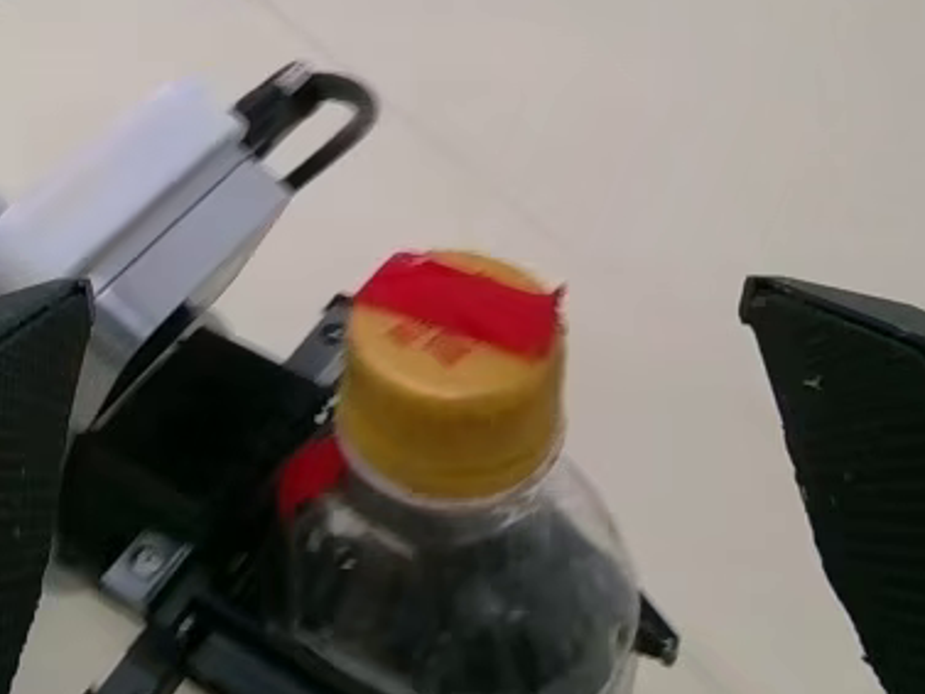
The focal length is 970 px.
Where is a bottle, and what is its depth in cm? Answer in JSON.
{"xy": [462, 575], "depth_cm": 13.4}
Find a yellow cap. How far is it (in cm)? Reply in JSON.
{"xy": [445, 413], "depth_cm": 11.3}
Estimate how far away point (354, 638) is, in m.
0.139
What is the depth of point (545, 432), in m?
0.120
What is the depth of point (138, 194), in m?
0.138
